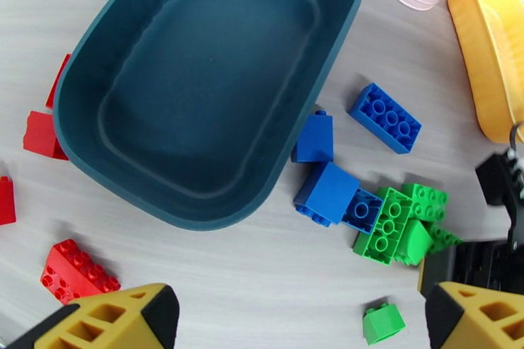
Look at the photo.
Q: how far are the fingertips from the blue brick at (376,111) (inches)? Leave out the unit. 7.8
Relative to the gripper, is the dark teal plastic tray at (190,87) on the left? Yes
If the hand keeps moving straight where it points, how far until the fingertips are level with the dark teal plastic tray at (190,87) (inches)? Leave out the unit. 6.8
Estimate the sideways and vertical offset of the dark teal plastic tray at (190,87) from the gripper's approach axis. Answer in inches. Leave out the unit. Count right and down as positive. [-3.3, -1.5]
